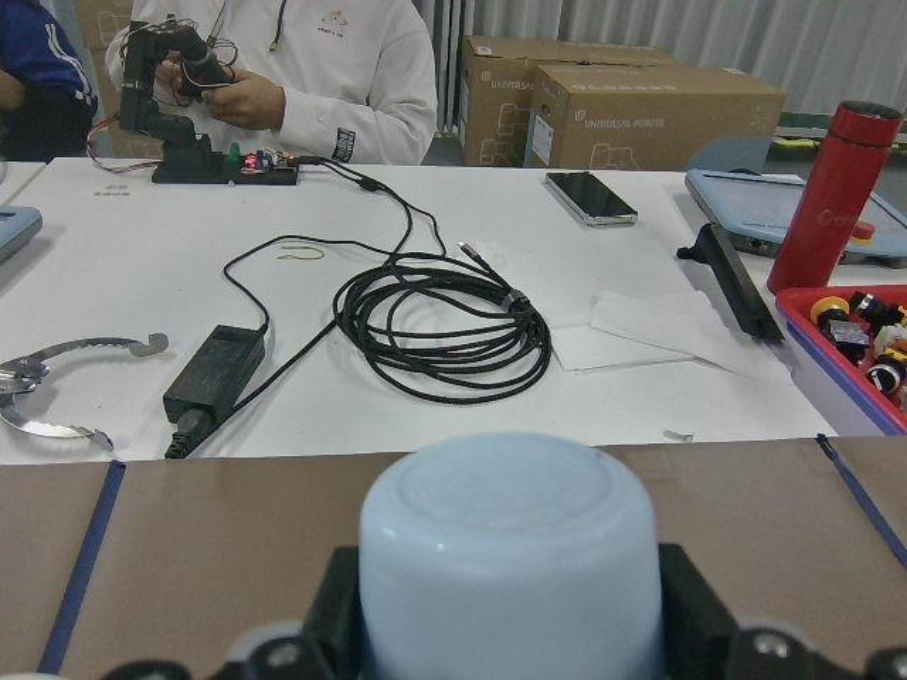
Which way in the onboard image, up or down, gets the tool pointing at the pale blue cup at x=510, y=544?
up

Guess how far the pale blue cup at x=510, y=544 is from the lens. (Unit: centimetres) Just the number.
11.6

